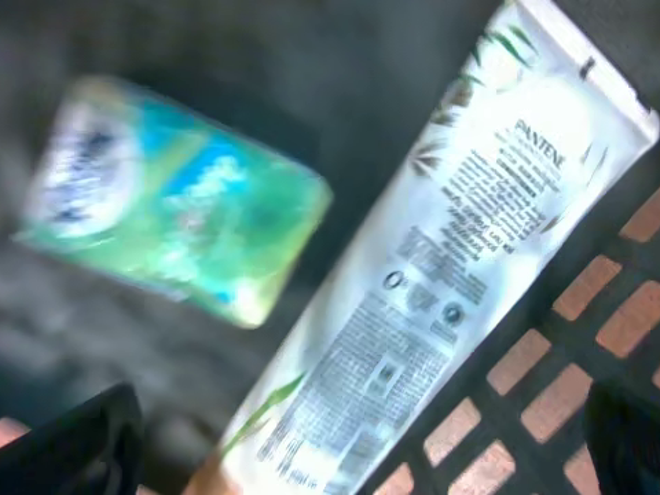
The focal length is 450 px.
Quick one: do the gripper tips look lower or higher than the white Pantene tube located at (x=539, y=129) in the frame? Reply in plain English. In the frame, the gripper tips appear lower than the white Pantene tube located at (x=539, y=129).
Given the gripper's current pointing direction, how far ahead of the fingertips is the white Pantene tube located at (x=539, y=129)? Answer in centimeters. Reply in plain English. Along the gripper's pointing direction, the white Pantene tube located at (x=539, y=129) lies ahead of the fingertips by 8.9 centimeters.
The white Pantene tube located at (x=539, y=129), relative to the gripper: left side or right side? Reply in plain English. Relative to the gripper, the white Pantene tube located at (x=539, y=129) is on the right.
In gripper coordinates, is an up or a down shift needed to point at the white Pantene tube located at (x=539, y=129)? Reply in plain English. For pointing at the white Pantene tube located at (x=539, y=129), the required vertical shift in the gripper frame is up.
